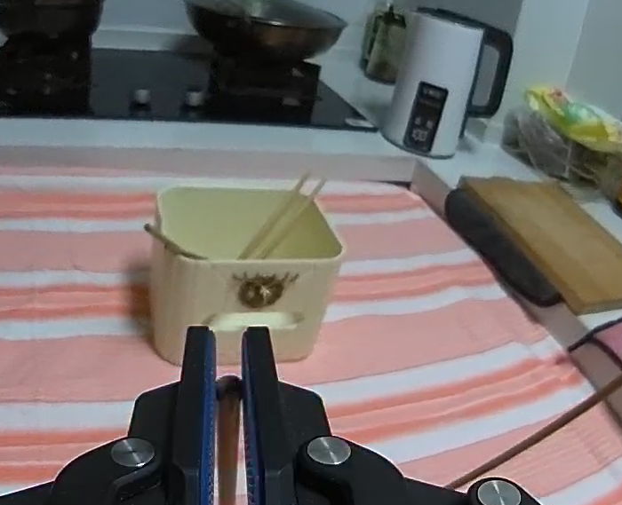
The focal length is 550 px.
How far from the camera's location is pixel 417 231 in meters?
0.810

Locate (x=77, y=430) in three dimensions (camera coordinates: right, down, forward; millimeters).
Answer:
(-186, 151, 407)

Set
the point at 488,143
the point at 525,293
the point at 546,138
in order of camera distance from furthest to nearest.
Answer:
the point at 488,143 → the point at 546,138 → the point at 525,293

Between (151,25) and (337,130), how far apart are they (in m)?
0.585

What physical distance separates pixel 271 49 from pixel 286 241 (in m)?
0.503

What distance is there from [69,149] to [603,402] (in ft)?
2.491

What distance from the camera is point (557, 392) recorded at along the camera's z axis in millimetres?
570

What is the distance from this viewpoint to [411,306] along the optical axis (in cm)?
65.7

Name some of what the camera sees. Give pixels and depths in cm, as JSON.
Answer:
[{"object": "cream utensil box", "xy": [246, 301], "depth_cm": 47.5}]

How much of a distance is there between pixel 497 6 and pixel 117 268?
2.943 ft

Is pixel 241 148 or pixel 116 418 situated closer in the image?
pixel 116 418

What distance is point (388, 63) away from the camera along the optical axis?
1309 mm

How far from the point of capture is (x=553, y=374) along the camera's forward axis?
0.589 meters

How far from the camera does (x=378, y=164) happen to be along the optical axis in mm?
905

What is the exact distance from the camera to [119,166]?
741 mm

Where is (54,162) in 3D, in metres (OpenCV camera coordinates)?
(-0.355, -0.123, 0.699)

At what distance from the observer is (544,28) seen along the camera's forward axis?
0.983 m

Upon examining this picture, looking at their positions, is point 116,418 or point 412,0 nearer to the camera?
point 116,418
